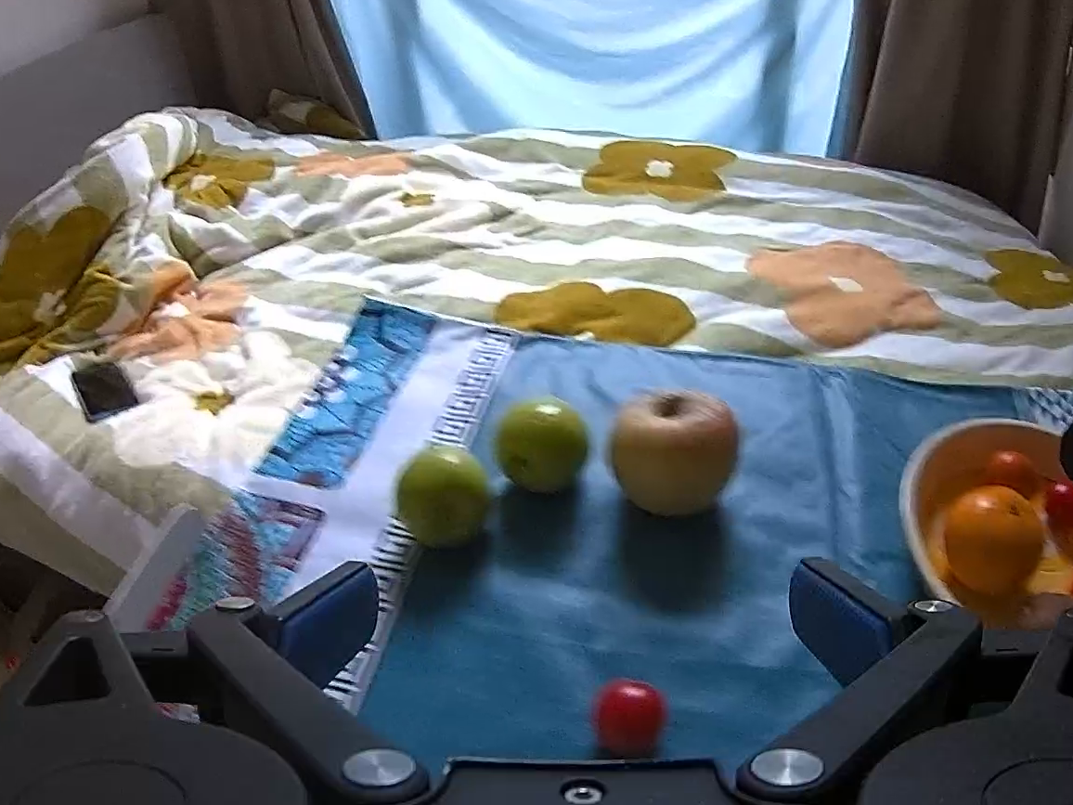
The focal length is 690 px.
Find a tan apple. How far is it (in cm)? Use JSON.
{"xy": [677, 453], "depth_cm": 35.9}
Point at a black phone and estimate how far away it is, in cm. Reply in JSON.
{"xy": [106, 391], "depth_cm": 78.0}
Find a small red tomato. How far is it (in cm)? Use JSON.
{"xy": [628, 715], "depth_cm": 27.3}
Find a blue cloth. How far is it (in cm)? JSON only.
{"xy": [688, 604], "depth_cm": 34.5}
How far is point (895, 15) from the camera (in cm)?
121.0
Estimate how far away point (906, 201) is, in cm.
118.6
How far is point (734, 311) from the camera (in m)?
0.908
